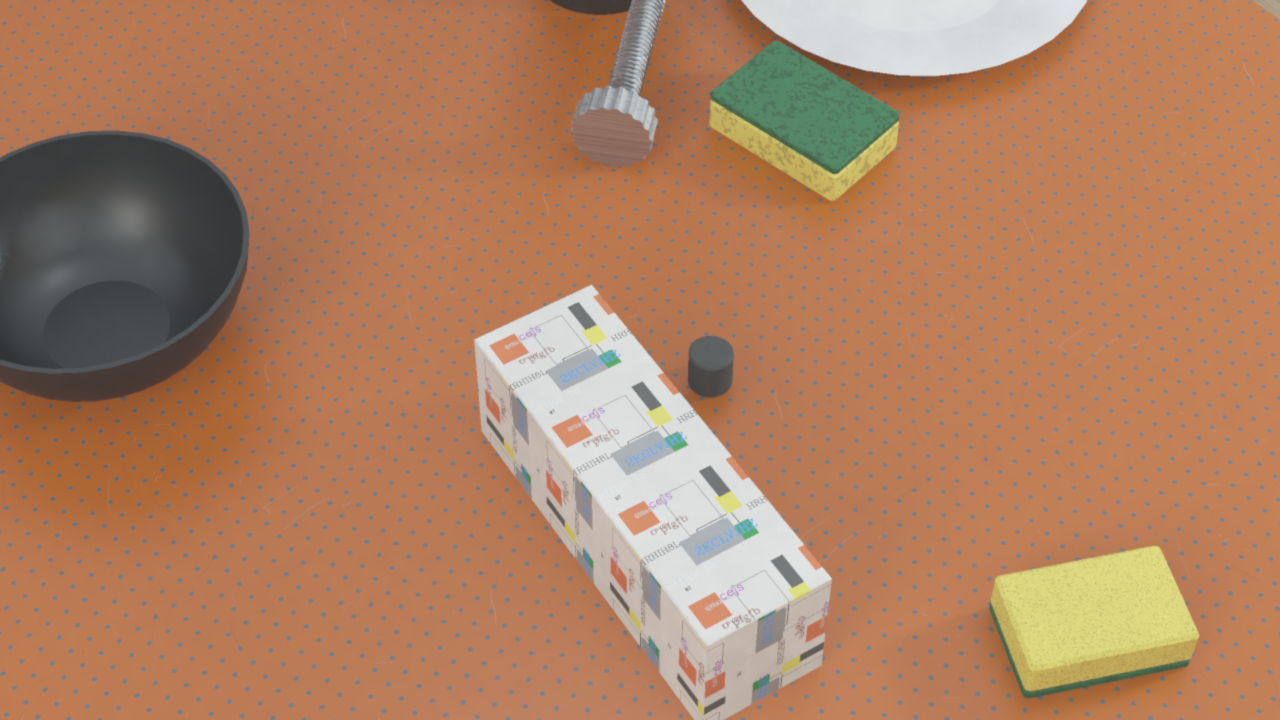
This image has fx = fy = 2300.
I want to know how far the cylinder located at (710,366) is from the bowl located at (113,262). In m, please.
0.34 metres
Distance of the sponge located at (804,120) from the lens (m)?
Roughly 1.32 metres from the viewpoint.
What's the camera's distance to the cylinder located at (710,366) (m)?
Estimated at 1.21 metres.
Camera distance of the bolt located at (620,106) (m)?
The depth is 1.30 metres.
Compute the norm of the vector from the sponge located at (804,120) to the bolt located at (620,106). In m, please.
Just about 0.11 metres.
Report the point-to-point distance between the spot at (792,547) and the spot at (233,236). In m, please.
I'd say 0.37 metres.
